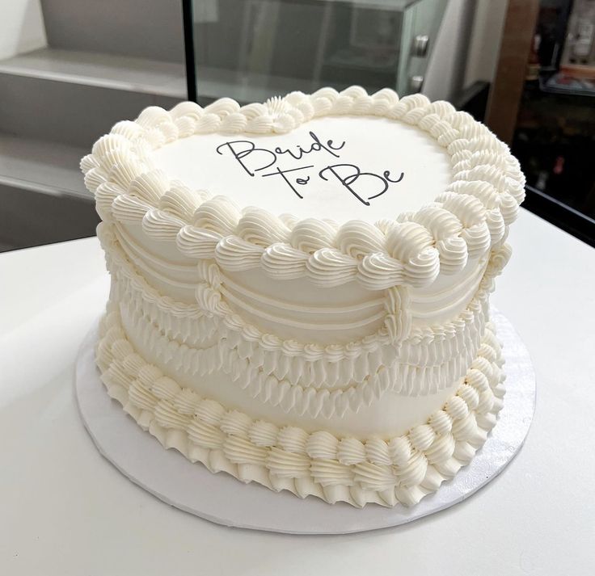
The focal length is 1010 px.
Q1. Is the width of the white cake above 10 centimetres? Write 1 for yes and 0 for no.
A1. 1

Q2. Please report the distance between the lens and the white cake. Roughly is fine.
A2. approx. 47 centimetres

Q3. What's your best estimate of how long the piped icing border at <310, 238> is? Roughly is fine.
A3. approx. 21 centimetres

